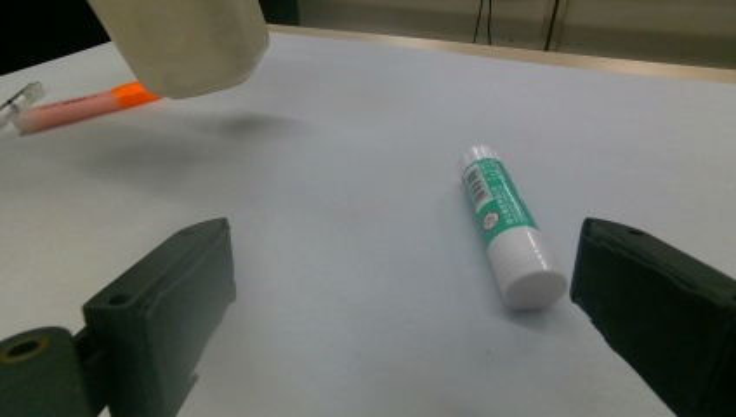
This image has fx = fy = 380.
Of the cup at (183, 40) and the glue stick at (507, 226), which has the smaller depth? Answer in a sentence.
Of the cup at (183, 40) and the glue stick at (507, 226), the shallower in depth is the glue stick.
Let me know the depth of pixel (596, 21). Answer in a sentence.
From where the picture was taken, pixel (596, 21) is about 1201 millimeters away.
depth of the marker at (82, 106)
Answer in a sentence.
The camera is separated from the marker at (82, 106) by 340 millimeters.
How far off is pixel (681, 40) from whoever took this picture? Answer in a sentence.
Pixel (681, 40) has a depth from the camera of 1125 millimeters.
